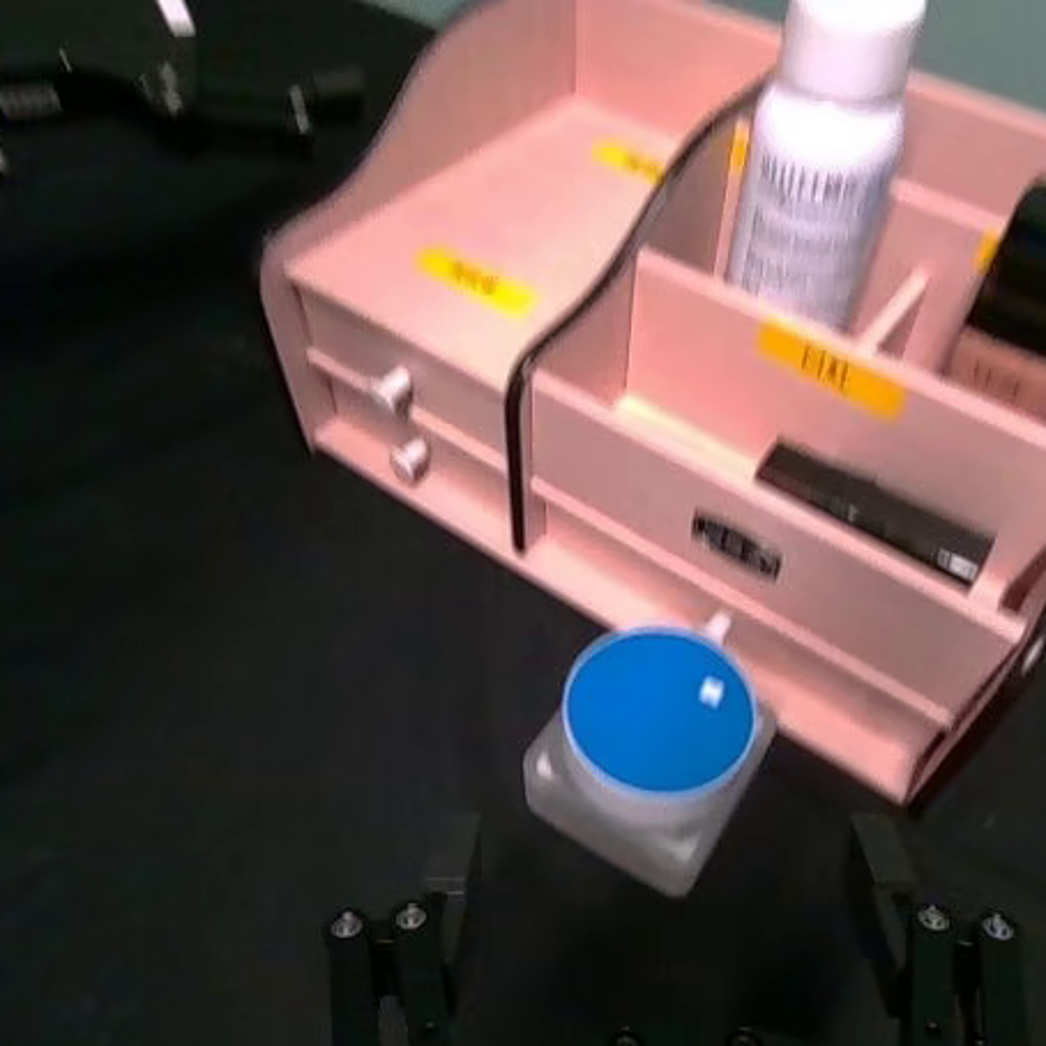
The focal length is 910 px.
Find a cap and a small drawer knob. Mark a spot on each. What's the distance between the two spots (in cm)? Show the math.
Cap: at (846, 47), depth ≈ 22.8 cm
Small drawer knob: at (411, 459), depth ≈ 34.4 cm
Gap across the image ≈ 16.5 cm
Depth gap = 34.4 − 22.8 = 11.6 cm
Straight-line distance = √(gap across the image² + depth gap²) = √(16.5² + 11.6²) = 20.2 cm
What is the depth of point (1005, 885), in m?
0.280
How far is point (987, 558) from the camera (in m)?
0.279
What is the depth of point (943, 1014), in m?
0.121
